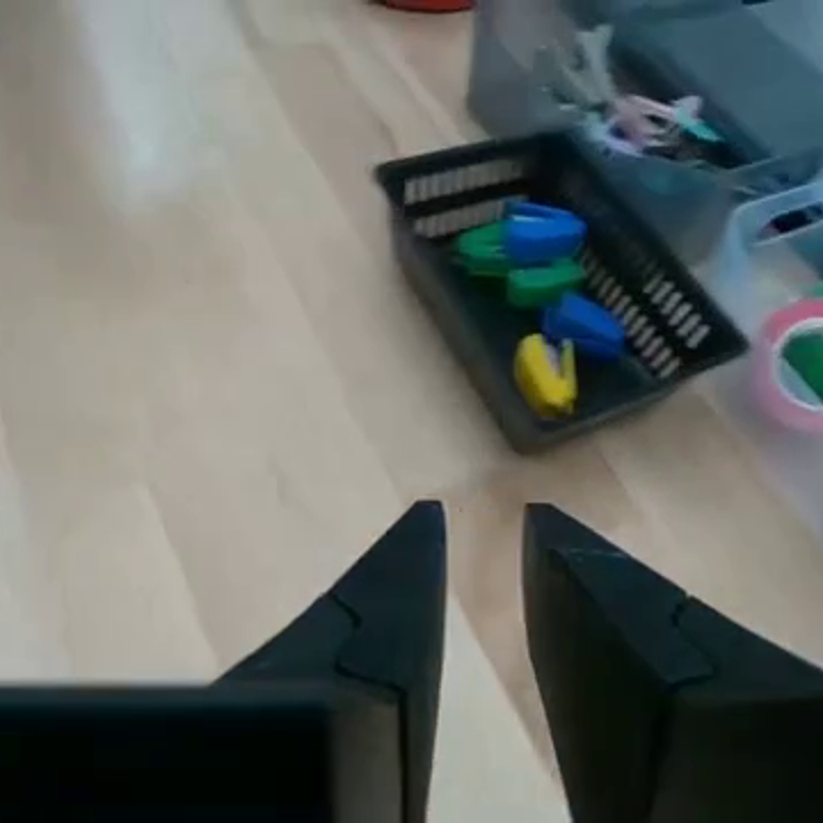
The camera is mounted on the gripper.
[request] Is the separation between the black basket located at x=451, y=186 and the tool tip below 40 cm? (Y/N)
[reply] Y
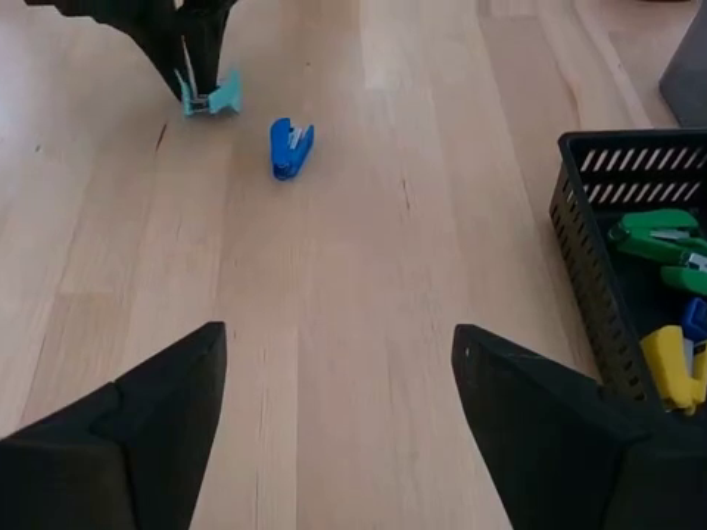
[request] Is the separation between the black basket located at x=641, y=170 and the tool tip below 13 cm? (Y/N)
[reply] N
